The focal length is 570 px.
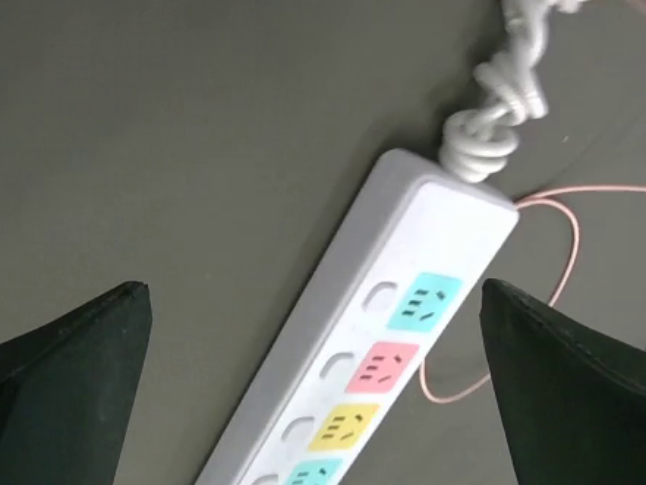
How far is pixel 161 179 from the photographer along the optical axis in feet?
0.691

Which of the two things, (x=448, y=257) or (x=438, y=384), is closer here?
(x=448, y=257)

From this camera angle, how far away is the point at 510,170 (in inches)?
12.10

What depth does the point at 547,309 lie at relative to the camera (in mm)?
120

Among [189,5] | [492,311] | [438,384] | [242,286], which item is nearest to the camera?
[492,311]

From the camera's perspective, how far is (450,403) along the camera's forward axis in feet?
1.392

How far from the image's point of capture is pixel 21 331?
0.218 metres

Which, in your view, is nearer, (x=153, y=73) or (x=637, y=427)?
(x=637, y=427)

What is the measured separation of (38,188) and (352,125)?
0.123m

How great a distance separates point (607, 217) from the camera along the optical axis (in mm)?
386

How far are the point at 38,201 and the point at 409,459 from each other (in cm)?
34.8

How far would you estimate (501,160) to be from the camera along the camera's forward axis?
259 millimetres

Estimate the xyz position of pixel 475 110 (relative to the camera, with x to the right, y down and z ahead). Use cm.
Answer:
(6.8, -5.9, 25.3)

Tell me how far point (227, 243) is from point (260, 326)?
5.6 centimetres

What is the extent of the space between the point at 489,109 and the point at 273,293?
129 mm

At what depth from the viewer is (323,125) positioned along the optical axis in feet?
0.761

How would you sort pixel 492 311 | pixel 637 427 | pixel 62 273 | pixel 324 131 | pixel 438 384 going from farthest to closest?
1. pixel 438 384
2. pixel 324 131
3. pixel 62 273
4. pixel 492 311
5. pixel 637 427

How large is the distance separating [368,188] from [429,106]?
1.80 inches

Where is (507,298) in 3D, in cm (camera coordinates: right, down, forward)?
(4.1, 1.2, 12.9)

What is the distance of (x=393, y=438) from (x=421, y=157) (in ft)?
0.782

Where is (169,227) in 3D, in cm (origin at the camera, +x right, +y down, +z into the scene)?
(-6.1, -0.6, 22.4)

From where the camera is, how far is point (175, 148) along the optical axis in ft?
0.676

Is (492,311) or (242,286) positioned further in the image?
(242,286)
